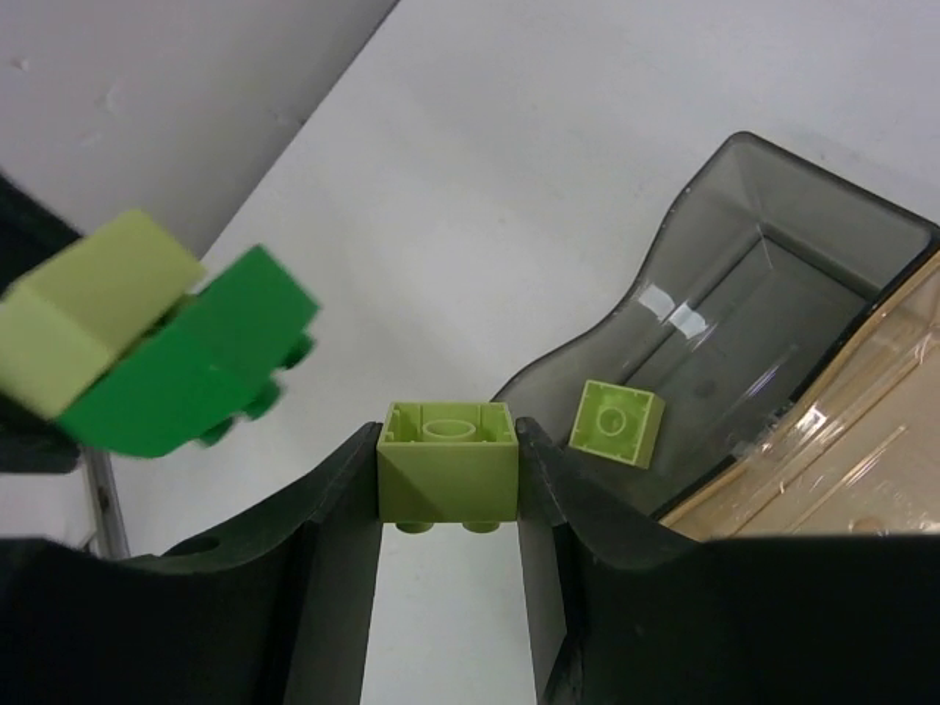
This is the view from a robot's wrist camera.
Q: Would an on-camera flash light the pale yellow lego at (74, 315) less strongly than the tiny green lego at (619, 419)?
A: No.
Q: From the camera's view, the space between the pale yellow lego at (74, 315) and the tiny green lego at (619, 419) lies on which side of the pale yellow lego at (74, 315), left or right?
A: Right.
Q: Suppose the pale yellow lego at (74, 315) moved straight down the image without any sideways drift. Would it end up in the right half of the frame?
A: No.
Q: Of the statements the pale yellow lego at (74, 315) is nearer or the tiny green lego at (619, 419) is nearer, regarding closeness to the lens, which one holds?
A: The pale yellow lego is nearer.
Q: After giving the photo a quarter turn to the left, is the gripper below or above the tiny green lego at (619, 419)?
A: Below.
